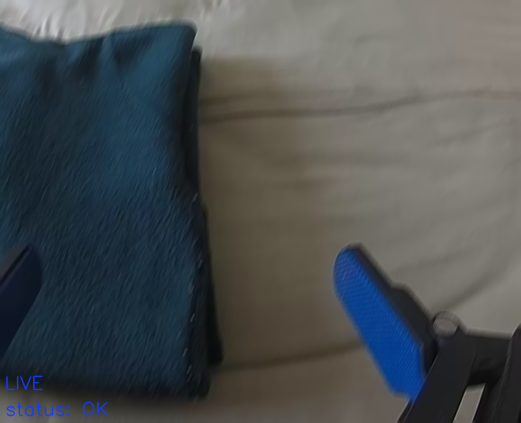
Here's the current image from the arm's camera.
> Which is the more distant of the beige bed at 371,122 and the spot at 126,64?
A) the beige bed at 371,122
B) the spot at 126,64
A
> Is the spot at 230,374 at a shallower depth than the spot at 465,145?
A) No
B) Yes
B
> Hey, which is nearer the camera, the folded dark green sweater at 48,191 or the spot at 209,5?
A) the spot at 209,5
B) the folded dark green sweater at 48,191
B
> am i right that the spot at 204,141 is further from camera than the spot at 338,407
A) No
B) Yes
B
